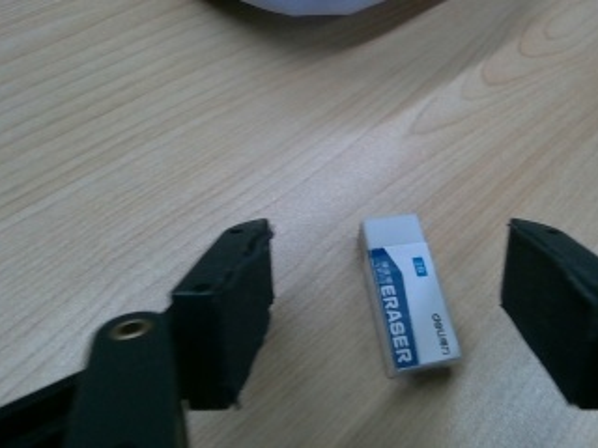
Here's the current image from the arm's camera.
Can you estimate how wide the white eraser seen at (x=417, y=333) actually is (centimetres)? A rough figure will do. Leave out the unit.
2
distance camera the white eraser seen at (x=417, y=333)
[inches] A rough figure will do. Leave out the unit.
4
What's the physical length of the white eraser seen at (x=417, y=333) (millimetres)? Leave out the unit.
44
